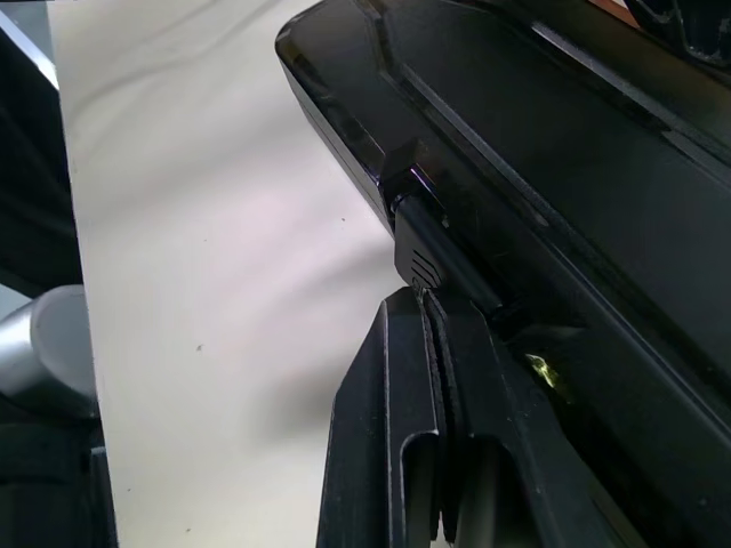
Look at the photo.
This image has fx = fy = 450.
**Question:** is the point at [506, 445] nearer to camera compared to the point at [284, 53]
True or false?
**Answer:** true

**Question:** For the point at [396, 136] and the point at [551, 335], whose distance to the camera is larger?
**Answer:** point at [396, 136]

**Question:** How far away does the point at [42, 305] sit from the point where this was shot (centimetres)? No need to be exact.
**Answer:** 30

**Question:** If you stretched a string from the point at [396, 136] straight to the point at [42, 305], how long would it be (centimetres)? No need to be exact.
**Answer:** 31

**Question:** Distance of the point at [221, 514] from the lens (centimetres)? No need to be exact.
**Answer:** 11

**Question:** How far is the point at [111, 126] from me, looking through this camera (centimetres)? No need to be exact.
**Answer:** 19

**Question:** Let me check the distance from the point at [506, 445] to the point at [221, 514]. Answer in centimetres. No need to be exact.
**Answer:** 8

**Question:** How far is the point at [111, 126] from the point at [551, 335] (centimetres)? No need to be exact.
**Answer:** 20

